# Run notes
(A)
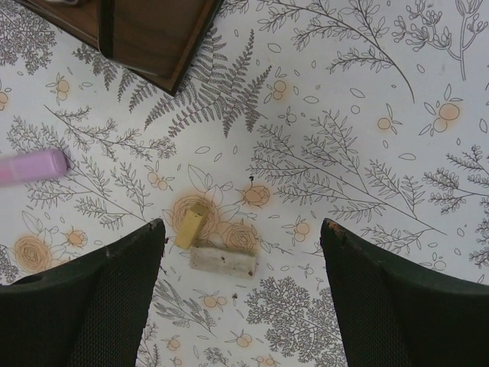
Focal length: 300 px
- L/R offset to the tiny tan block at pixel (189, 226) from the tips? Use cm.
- left: 4.1 cm
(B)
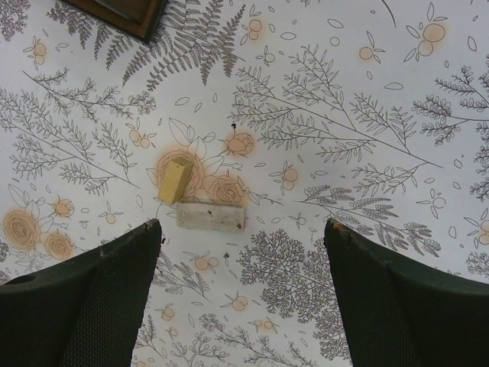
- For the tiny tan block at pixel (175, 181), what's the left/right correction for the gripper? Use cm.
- left: 5.0 cm
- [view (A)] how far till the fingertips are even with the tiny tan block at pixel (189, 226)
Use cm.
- roughly 4.3 cm
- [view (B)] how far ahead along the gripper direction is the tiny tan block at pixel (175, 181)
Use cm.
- roughly 6.4 cm
